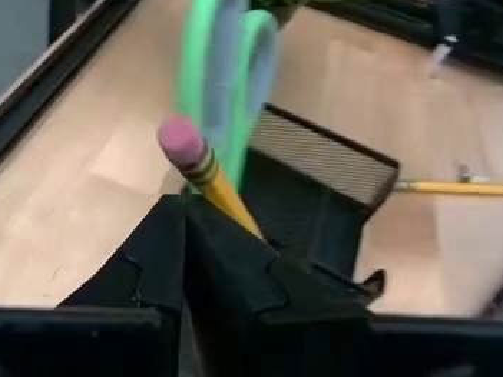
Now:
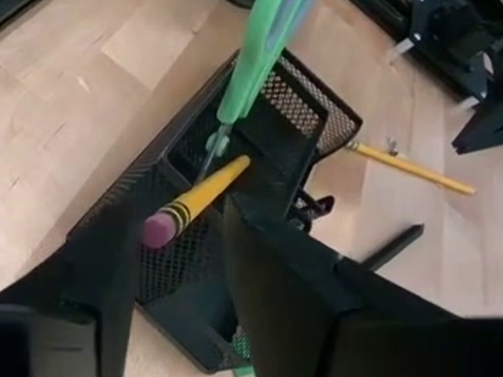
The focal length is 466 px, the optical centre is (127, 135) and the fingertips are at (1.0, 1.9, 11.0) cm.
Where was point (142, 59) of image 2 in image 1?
[138, 165]
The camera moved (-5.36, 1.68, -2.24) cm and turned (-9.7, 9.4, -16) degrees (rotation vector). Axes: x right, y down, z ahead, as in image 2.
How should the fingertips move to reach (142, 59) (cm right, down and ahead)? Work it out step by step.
Same point in image 1: (138, 165)
Lens distortion: small
Without the rotation = (138, 165) rotated by (9.7, -9.4, 16) degrees = (64, 78)
Shift in x = 64 - 142 = -78 px
Pixels from centre = 64 - 127 = -63 px
Depth = (focal length × move right - pixels from centre × move ahead) / shift = (466 × (-5.36) - (-63) × (-2.24)) / (-78) = (-2497.76 - 141.12) / (-78) = -2638.88 / (-78) = 33.8 cm
Right of the camera = (x - centre x) × depth / focal length = (142 - 127) × 33.8 / 466 = 1.1 cm
Down from the camera = (y - centre y) × depth / focal length = (59 - 135) × 33.8 / 466 = -5.5 cm
Offset = (right, down, depth) - fingertips = (1.1, -5.5, 33.8) - (1.0, 1.9, 11.0) = (0.1, -7.4, 22.8) cm
If I closed now, would that point be between the fingertips? no
